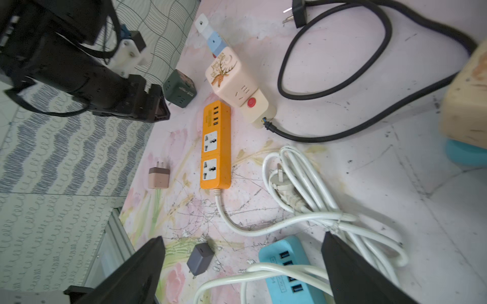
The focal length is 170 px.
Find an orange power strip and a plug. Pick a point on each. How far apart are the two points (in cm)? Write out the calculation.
Orange power strip: at (215, 178), depth ≈ 29.4 cm
Plug: at (158, 172), depth ≈ 40.2 cm
Difference in the image plane ≈ 15.2 cm
Depth difference = 40.2 − 29.4 = 10.8 cm
Total distance = √(difference in the image plane² + depth difference²) = √(15.2² + 10.8²) = 18.6 cm
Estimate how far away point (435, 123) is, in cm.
17.6
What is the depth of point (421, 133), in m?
0.18
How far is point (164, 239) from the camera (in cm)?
38.2
